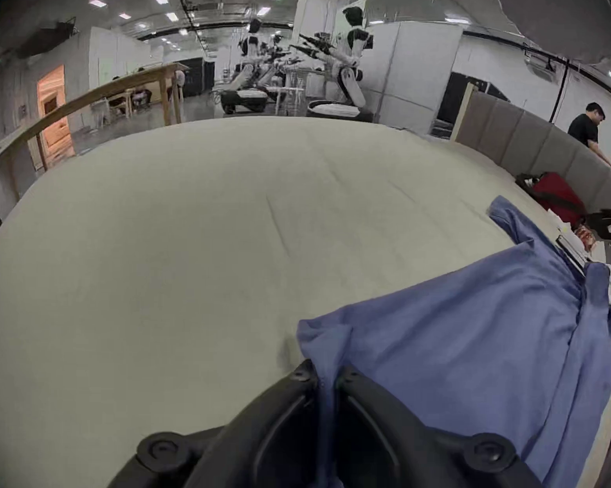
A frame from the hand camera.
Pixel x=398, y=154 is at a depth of 49.4 centimetres.
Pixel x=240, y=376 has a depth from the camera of 11.4 centimetres.
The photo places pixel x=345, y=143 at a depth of 49.5 centimetres.
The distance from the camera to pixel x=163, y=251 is 18.6 centimetres.
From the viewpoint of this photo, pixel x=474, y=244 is 24.1 centimetres away.
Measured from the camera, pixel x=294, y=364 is 12.2 centimetres away.
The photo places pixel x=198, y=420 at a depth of 8.9 centimetres.
